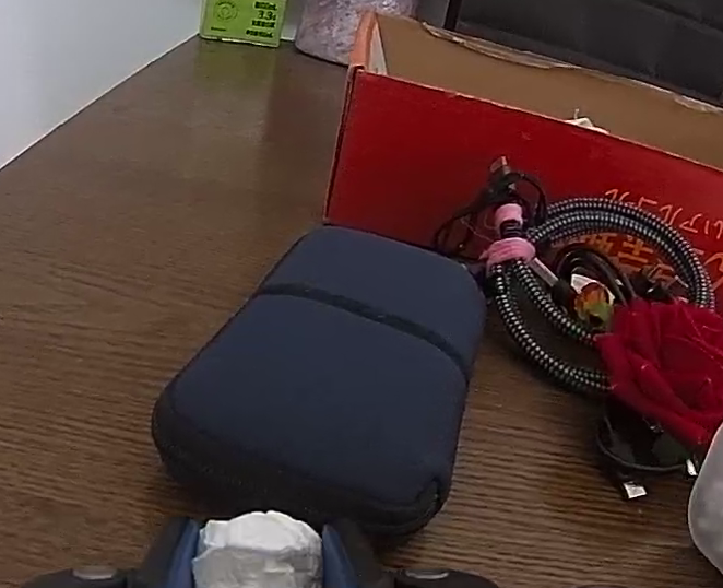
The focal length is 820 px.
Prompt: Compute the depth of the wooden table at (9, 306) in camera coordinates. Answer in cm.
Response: 24.5 centimetres.

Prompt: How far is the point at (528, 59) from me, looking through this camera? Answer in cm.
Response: 52.3 centimetres.

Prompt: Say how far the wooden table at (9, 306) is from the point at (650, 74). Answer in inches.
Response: 23.9 inches.

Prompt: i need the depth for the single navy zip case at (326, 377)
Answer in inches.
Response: 7.9 inches.

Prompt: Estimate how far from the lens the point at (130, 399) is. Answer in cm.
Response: 21.9 centimetres.

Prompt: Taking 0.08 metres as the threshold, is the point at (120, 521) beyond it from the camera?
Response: Yep.

